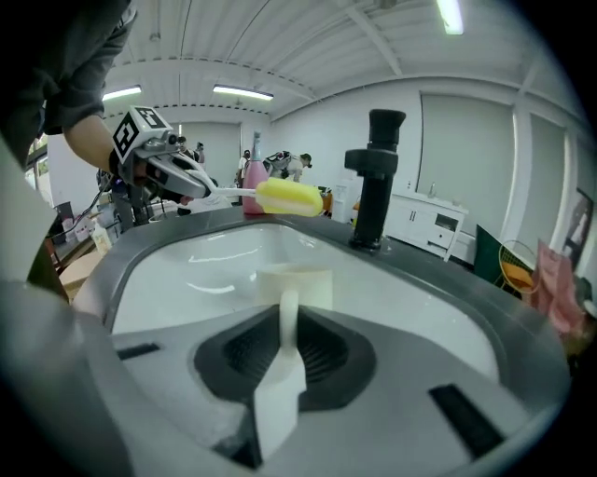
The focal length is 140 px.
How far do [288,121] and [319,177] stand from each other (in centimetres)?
200.4

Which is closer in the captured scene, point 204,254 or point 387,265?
point 387,265

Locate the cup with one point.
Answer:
(296, 285)

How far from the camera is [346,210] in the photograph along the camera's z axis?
260.0cm

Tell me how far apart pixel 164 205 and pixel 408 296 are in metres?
4.601

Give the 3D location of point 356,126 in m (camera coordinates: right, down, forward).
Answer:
(1.247, -2.132, 2.112)

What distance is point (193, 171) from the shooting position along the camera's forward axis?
0.626ft

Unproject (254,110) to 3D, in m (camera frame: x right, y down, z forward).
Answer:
(-1.084, -3.758, 3.210)

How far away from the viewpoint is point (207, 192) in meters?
0.203

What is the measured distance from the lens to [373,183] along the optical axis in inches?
6.41

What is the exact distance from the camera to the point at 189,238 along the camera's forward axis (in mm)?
248

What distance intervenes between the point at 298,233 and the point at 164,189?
0.875 ft

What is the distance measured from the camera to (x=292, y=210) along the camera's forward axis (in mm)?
173

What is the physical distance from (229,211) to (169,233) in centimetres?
17.7

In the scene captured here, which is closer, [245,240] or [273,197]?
[273,197]

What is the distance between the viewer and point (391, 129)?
0.124 meters

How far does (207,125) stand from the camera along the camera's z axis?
116.88 inches
